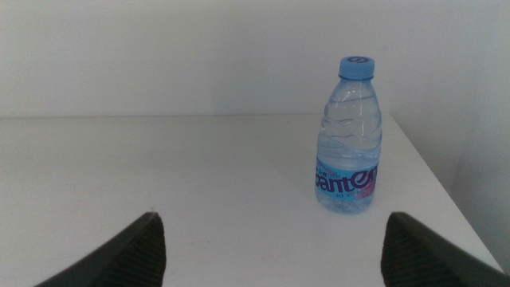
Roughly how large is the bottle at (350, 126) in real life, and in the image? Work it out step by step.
True span ≈ 16.5 cm
Opposite edges: (341, 212), (358, 57)
Span in pixels = √((358 - 341)² + (212 - 57)²) = 156 px
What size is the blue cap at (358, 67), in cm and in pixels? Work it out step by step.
True span ≈ 3.1 cm
Opposite edges: (339, 66), (373, 69)
Span in pixels = √((373 - 339)² + (69 - 66)²) = 34 px
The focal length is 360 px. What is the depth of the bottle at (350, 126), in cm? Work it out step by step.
Distance from the camera = focal length × true span / span in pixels = 360 × 16.5 / 156 = 38.1 cm
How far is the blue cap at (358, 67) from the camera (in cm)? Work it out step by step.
Distance from the camera = focal length × true span / span in pixels = 360 × 3.1 / 34 = 32.8 cm
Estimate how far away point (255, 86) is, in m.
0.618
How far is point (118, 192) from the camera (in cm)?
44.5
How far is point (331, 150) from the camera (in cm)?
37.2
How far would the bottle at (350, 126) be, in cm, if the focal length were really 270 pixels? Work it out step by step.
Distance from the camera = focal length × true span / span in pixels = 270 × 16.5 / 156 = 28.6 cm
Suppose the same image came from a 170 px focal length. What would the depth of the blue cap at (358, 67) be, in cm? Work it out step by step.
Distance from the camera = focal length × true span / span in pixels = 170 × 3.1 / 34 = 15.5 cm
